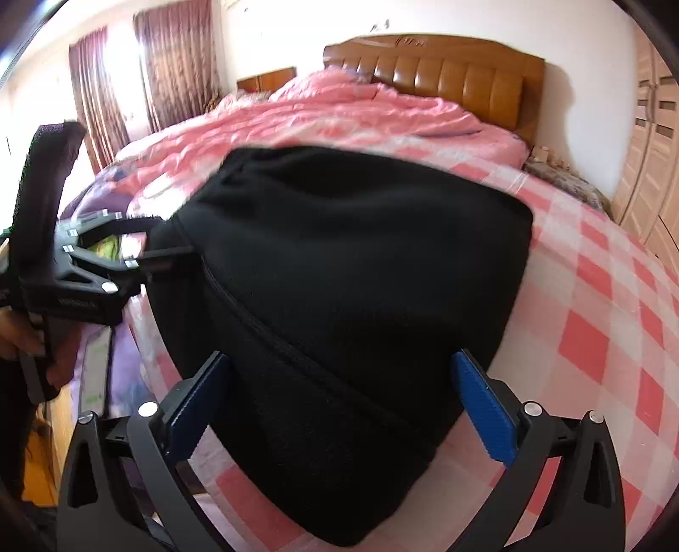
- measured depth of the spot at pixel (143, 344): 19 cm
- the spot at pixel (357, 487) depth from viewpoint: 8 cm
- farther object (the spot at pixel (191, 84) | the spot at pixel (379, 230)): The spot at pixel (191, 84)
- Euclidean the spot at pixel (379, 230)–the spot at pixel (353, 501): 15 cm
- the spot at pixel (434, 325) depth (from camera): 11 cm
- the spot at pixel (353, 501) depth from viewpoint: 8 cm
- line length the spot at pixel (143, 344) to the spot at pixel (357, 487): 22 cm
